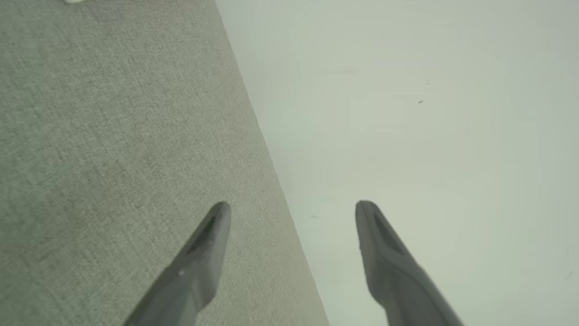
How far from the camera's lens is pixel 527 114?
22.02 inches

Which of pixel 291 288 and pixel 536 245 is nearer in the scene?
pixel 291 288

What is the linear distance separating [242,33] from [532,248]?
73.0 centimetres

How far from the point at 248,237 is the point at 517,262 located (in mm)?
662

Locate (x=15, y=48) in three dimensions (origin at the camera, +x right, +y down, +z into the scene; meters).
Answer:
(-0.118, -0.049, 0.134)

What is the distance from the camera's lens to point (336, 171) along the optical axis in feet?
2.084

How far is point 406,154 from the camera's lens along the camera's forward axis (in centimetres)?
60.9

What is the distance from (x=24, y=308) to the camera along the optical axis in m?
0.111

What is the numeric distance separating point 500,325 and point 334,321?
404 mm

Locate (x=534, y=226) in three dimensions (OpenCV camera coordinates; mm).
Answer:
(509, 130, 618)

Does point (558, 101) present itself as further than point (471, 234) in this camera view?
No

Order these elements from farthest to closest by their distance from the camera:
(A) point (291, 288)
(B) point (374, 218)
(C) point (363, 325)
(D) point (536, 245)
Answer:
(C) point (363, 325)
(D) point (536, 245)
(A) point (291, 288)
(B) point (374, 218)

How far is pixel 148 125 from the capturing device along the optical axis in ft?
0.657

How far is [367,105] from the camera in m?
0.589

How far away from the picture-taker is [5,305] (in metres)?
0.106

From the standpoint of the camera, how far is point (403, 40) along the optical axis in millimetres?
550

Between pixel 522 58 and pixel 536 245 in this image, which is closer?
pixel 522 58

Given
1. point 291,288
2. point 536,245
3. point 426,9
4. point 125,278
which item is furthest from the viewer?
point 536,245

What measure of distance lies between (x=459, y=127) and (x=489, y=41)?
14.7 cm

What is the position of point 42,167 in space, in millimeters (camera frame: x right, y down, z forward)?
(-107, 2, 132)

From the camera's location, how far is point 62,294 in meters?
0.125

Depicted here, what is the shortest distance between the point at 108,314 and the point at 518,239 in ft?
2.496

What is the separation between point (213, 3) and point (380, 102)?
13.20 inches
